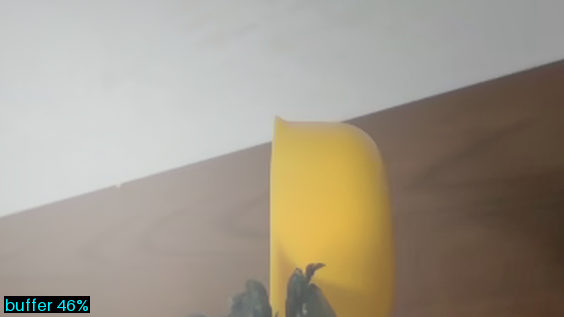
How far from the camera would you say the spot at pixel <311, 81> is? Roughly 21.4 inches
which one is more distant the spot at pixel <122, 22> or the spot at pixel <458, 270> The spot at pixel <122, 22>
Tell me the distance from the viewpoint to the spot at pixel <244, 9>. Roughly 19.5 inches
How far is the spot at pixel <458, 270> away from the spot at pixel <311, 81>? Roughly 9.2 inches
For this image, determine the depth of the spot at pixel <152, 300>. Roughly 20.8 inches
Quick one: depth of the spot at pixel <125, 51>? Roughly 21.5 inches
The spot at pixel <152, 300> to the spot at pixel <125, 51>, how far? Roughly 9.8 inches
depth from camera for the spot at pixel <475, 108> Roughly 19.9 inches
